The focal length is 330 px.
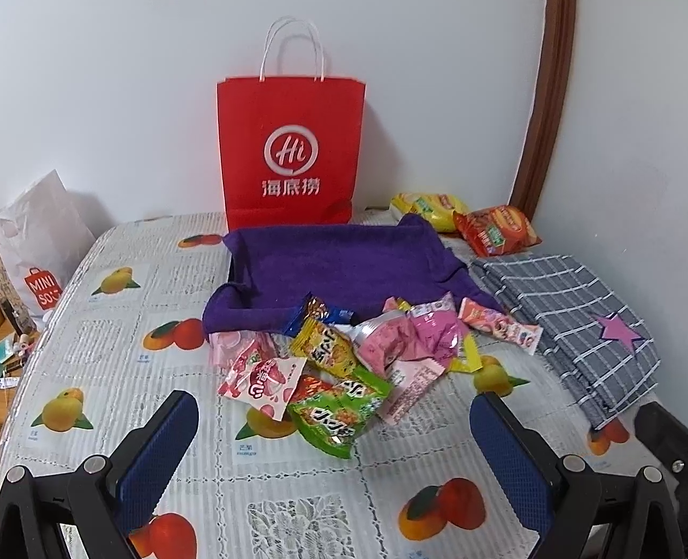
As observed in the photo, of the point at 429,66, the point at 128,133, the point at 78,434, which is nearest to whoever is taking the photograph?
the point at 78,434

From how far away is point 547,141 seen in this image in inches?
25.42

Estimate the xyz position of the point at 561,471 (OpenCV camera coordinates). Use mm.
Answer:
(55, 47, 58)

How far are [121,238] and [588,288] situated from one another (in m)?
0.90

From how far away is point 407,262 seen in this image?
530 millimetres

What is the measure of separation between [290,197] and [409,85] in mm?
338

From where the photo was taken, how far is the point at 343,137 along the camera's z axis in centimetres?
49.7

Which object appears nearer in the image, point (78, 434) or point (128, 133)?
point (78, 434)

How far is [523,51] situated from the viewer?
53.9cm

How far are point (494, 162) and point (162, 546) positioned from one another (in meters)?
0.90

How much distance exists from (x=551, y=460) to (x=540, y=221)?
83.9 centimetres

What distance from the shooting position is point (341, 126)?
1.585 ft

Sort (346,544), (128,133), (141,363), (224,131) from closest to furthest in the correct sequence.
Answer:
1. (346,544)
2. (141,363)
3. (224,131)
4. (128,133)

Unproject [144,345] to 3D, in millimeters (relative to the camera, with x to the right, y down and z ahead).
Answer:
(-238, 76, 336)

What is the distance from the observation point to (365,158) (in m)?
0.65

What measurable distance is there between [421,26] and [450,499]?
73.6cm

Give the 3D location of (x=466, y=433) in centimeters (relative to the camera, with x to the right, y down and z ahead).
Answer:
(12.2, 14.9, 28.2)

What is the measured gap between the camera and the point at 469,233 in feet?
1.92

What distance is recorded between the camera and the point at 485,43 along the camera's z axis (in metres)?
0.52

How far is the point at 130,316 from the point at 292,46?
20.42 inches

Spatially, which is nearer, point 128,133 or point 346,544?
point 346,544

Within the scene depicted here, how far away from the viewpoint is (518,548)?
18.0 centimetres

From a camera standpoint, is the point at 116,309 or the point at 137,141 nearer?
the point at 116,309
